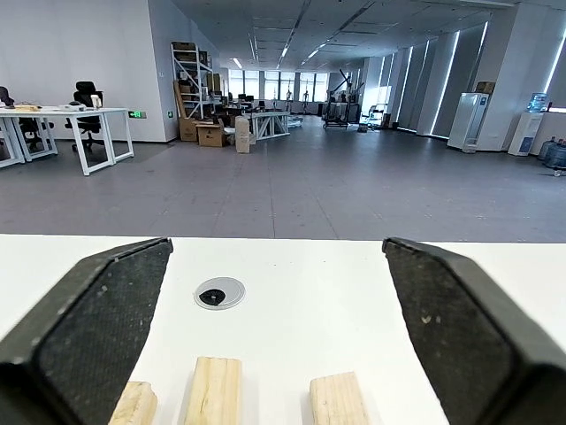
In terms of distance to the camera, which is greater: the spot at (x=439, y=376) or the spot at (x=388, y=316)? Farther: the spot at (x=388, y=316)
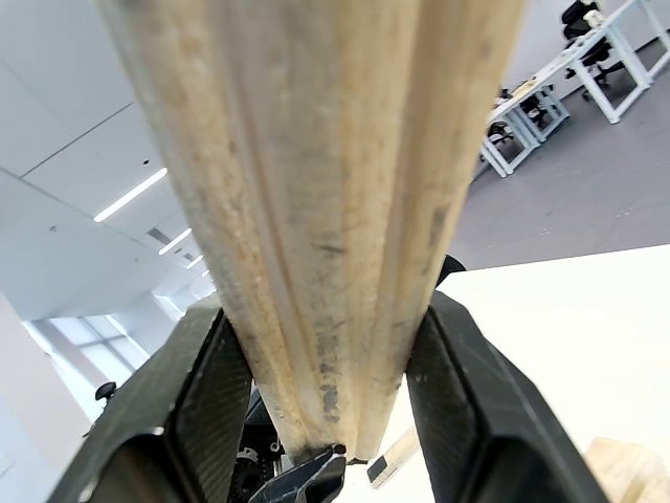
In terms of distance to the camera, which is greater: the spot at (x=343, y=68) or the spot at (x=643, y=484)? Farther: the spot at (x=643, y=484)
